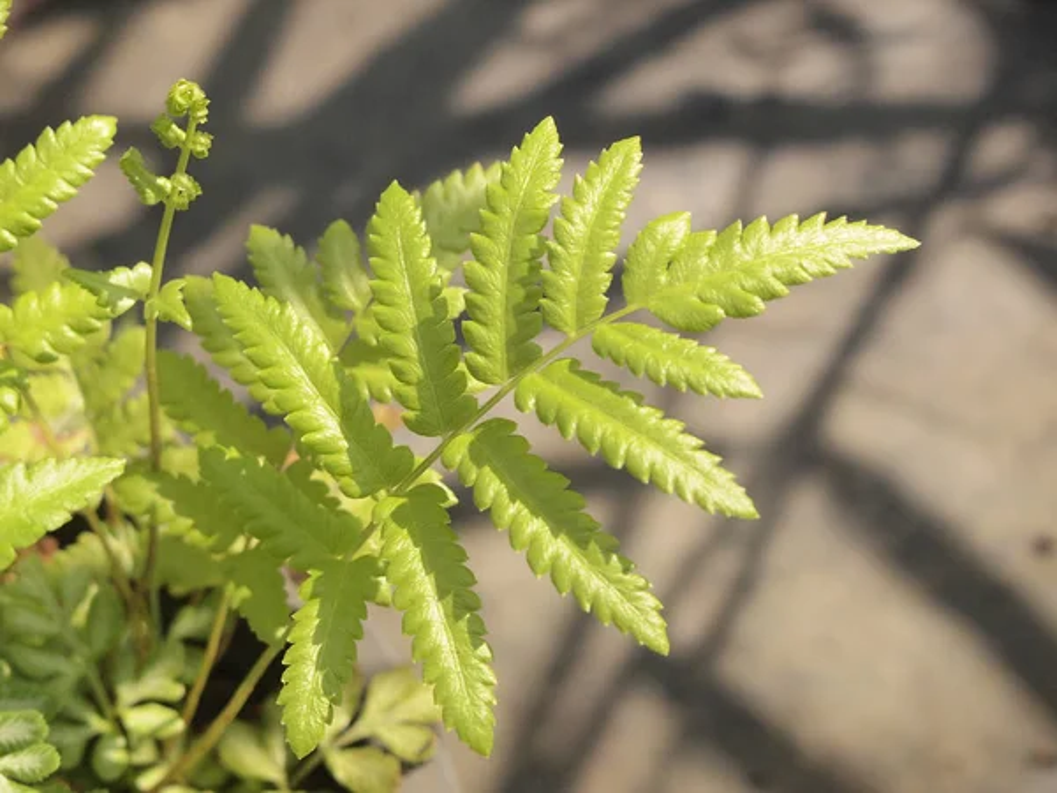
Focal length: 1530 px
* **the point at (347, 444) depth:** 0.322 m
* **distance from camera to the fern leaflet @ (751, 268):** 0.311 m
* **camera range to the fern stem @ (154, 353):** 0.354 m
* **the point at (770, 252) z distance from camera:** 0.311 m
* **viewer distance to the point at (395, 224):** 0.319 m
